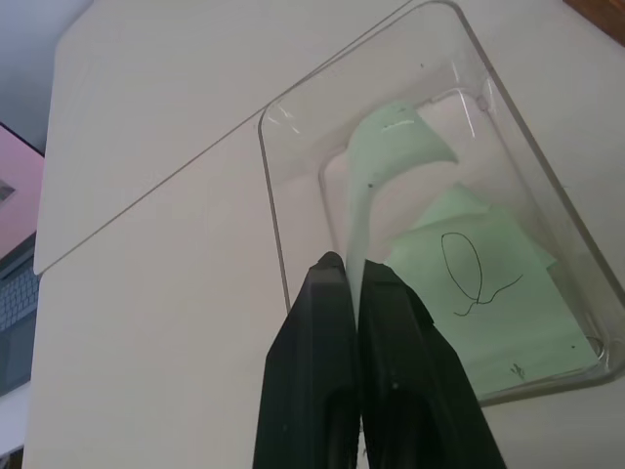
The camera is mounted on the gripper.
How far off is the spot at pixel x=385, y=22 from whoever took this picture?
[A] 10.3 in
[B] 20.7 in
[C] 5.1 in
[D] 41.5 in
A
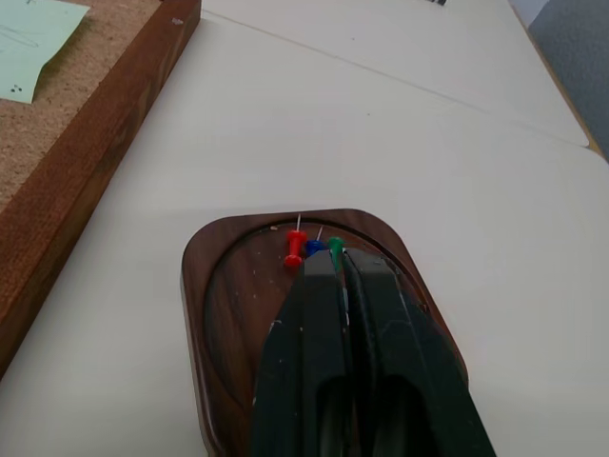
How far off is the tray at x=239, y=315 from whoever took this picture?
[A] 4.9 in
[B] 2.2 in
A
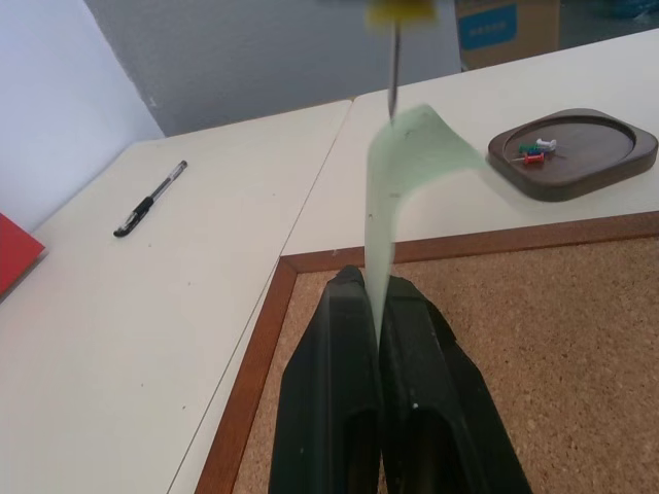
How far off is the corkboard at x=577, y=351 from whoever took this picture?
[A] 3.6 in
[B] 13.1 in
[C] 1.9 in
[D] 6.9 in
D
